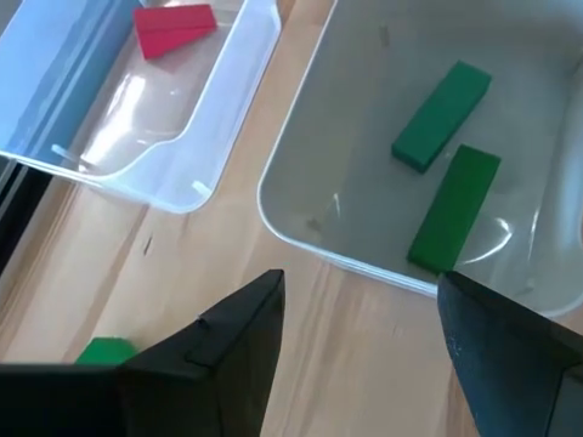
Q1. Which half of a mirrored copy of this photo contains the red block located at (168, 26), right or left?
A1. right

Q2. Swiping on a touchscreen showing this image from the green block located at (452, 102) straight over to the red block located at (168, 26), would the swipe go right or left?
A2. left

